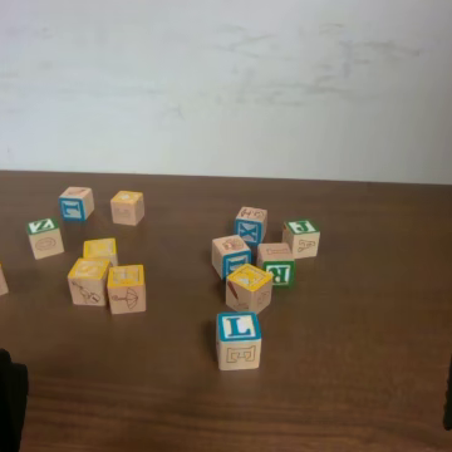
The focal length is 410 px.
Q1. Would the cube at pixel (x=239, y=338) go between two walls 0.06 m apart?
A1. yes

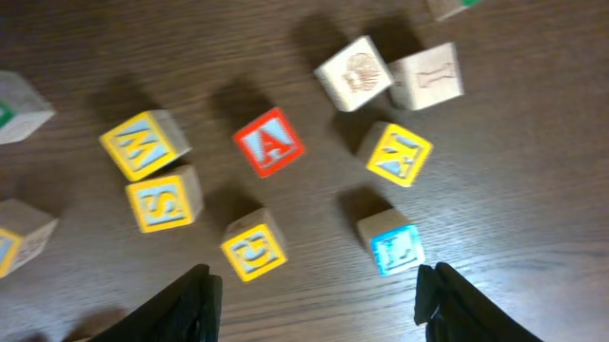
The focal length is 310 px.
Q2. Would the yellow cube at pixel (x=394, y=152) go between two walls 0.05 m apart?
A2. yes

